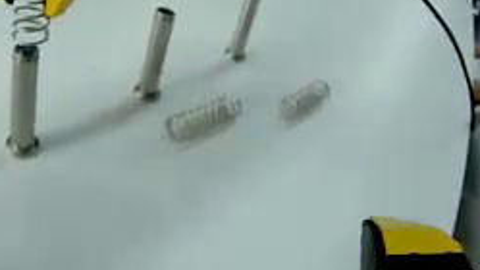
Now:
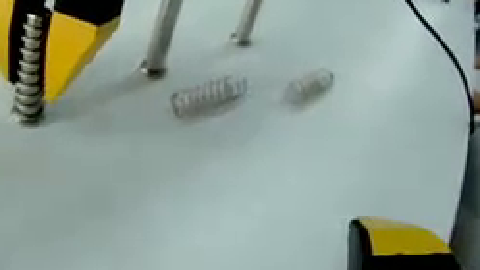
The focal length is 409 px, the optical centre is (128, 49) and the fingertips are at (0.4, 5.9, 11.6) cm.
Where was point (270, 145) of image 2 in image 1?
[269, 160]
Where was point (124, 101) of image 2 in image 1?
[119, 128]
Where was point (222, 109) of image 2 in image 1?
[218, 129]
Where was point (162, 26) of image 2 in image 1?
[154, 51]
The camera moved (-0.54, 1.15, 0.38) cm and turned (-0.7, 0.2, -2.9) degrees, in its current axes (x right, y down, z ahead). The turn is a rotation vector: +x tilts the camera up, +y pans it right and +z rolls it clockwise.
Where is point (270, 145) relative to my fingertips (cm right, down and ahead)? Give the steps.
In image 1: (269, 160)
Lens distortion: too large to triangulate
Depth by eye ~ 21.9 cm
Right of the camera ~ 8.1 cm
Down from the camera ~ 5.5 cm
From the fingertips = (right, down, depth) - fingertips = (8.1, 5.5, 21.9) - (0.4, 5.9, 11.6) = (7.7, -0.4, 10.3) cm
Would the fingertips close on that exact spot? no
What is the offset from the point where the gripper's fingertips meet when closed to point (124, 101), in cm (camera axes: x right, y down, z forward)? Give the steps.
In image 1: (119, 128)
Lens distortion: too large to triangulate
Depth by eye ~ 22.7 cm
Right of the camera = (x - centre x) * depth / focal length = (124 - 128) * 22.7 / 409 = -0.2 cm
Down from the camera = (y - centre y) * depth / focal length = (101 - 49) * 22.7 / 409 = 2.9 cm
From the fingertips = (right, down, depth) - fingertips = (-0.2, 2.9, 22.7) - (0.4, 5.9, 11.6) = (-0.6, -3.0, 11.1) cm
Would the fingertips close on that exact spot? no
